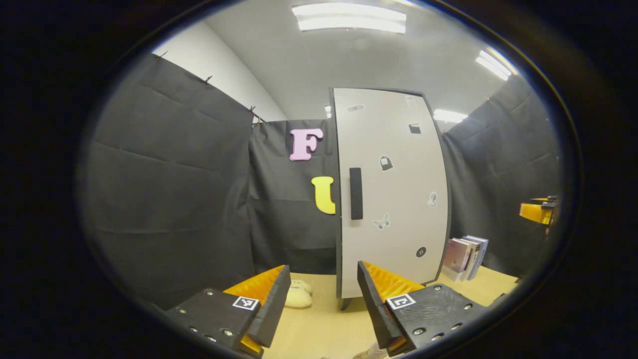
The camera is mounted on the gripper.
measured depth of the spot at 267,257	1025 mm
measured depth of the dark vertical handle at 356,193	423 mm
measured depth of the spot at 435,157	406 mm
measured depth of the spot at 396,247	393 mm
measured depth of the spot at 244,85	1628 mm
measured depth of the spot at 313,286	689 mm
